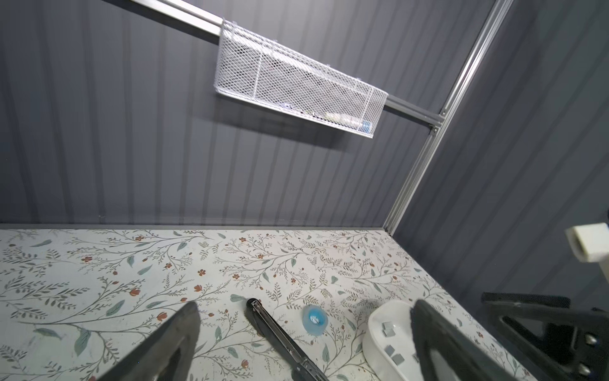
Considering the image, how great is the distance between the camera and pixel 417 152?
852 millimetres

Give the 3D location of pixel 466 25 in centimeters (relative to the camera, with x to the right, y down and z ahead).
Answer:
(50.6, -48.3, 66.7)

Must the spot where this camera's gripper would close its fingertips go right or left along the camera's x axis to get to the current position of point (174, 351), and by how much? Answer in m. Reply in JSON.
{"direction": "left", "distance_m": 0.046}

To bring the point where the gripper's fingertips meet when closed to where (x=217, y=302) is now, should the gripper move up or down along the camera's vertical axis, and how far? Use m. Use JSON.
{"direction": "down", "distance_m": 0.160}

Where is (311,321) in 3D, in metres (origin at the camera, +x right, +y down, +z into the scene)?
(0.014, 0.248, 0.434)

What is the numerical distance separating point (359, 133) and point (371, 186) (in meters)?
0.336

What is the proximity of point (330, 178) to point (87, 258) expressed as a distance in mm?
633

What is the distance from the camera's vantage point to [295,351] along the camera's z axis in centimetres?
36.9

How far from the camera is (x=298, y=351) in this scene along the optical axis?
0.371 meters

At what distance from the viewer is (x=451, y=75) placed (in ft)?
2.408

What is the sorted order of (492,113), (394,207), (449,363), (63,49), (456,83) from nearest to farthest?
(449,363)
(63,49)
(492,113)
(456,83)
(394,207)

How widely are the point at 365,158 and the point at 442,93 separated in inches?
13.55

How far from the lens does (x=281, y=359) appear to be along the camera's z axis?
377mm

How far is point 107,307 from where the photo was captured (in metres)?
0.363

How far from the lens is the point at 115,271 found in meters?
0.420

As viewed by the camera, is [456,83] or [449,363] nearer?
[449,363]

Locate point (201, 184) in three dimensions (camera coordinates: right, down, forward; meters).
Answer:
(-0.283, -0.015, 0.583)

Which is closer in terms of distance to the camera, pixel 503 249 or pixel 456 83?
pixel 503 249

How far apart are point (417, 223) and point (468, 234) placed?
182 mm

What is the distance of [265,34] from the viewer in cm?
47.8

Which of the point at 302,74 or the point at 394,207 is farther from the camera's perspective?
the point at 394,207

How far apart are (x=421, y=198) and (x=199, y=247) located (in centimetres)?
81.3

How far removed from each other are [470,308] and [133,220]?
3.385ft

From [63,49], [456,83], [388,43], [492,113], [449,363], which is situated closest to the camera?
[449,363]

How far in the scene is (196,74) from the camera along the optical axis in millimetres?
470

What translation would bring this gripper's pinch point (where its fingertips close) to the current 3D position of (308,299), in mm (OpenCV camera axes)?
(10, 188, 409)

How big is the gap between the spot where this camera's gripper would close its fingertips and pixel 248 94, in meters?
0.403
